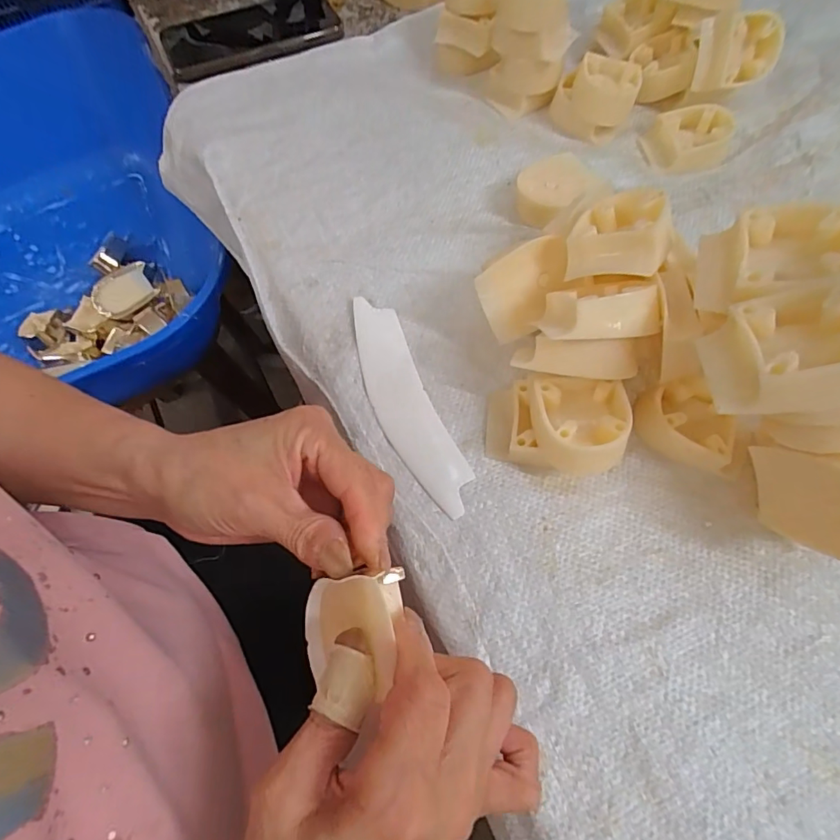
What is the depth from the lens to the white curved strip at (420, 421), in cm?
29.7
